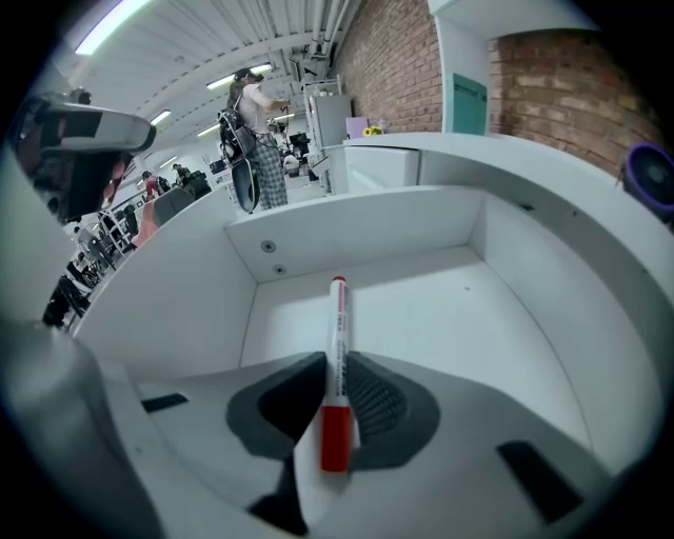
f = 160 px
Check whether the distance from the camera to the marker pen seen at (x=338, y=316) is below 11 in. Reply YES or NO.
YES.
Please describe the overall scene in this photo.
A gripper with dark, padded fingers is holding a red and white marker over an open white drawer. Behind it is a bright workshop-like room with a brick wall, strip lights on the ceiling and a lot of equipment. A person in a cap and checked trousers stands in the background.
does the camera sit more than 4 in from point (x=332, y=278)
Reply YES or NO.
YES.
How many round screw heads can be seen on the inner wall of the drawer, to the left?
Two
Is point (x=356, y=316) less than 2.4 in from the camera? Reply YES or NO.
NO.
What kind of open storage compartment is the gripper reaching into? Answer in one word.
Drawer
